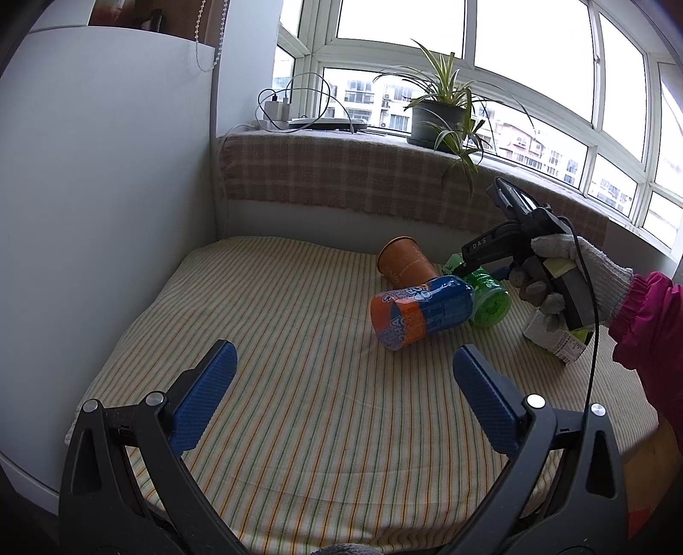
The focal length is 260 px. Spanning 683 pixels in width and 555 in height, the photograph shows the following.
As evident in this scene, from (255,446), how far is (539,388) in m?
0.322

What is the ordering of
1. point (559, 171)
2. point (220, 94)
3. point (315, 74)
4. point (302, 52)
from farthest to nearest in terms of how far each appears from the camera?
point (559, 171) > point (315, 74) > point (302, 52) > point (220, 94)

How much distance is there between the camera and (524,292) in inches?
9.30

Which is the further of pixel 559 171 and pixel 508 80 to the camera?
pixel 559 171

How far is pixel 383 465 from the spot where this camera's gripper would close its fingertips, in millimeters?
134

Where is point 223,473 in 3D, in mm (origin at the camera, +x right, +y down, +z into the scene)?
(-94, 159, 144)

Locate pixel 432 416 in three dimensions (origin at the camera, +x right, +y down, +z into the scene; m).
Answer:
(0.085, 0.139, 0.212)

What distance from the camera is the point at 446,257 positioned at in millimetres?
505

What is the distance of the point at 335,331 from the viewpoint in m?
0.301

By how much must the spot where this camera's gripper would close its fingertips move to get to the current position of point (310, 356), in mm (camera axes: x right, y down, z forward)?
(-33, 55, 135)

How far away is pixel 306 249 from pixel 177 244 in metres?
0.236

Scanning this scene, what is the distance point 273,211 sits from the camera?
502 millimetres

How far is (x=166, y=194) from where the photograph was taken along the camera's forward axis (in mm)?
344

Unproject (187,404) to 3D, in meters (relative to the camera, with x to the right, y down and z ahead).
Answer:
(-0.048, 0.042, 0.064)

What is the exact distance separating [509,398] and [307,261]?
0.386 metres

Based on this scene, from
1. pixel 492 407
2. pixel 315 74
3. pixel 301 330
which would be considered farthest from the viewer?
pixel 315 74

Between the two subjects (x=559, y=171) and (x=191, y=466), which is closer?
(x=191, y=466)

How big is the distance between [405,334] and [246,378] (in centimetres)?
16.3

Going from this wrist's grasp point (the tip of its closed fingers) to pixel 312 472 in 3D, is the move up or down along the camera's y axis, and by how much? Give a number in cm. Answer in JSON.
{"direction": "down", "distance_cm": 12.3}

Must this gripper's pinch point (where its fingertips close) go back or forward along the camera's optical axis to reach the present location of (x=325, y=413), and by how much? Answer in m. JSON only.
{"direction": "forward", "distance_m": 0.081}

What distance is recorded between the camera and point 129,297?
28.6 cm

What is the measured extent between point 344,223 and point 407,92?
36.95 inches

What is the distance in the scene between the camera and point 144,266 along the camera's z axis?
317 millimetres

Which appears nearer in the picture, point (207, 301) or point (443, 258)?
point (207, 301)

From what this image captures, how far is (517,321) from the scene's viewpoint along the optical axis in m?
0.343

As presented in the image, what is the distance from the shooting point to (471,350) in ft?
0.301

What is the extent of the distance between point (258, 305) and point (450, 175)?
38.7cm
